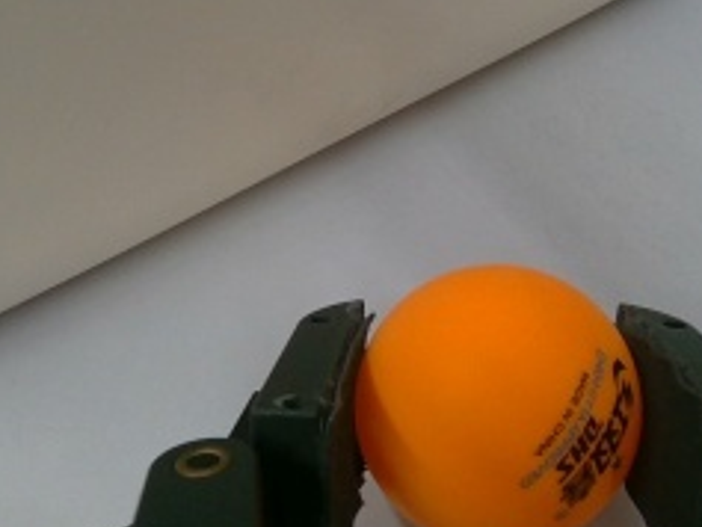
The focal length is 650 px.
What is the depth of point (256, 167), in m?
0.140
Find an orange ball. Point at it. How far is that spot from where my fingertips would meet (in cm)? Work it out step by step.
Where the fingertips would meet: pixel (476, 342), depth ≈ 11.2 cm
Orange ball: pixel (499, 386), depth ≈ 6.5 cm
Forward = object depth − fingertip depth = 6.5 − 11.2 = -4.7 cm
Right of the fingertips ≈ -0.1 cm
Down from the fingertips ≈ 0.2 cm
Total distance = √(forward² + right² + down²) = √((-4.7)² + (-0.1)² + 0.2²) = 4.7 cm
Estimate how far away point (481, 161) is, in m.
0.155
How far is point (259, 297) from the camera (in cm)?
14.1
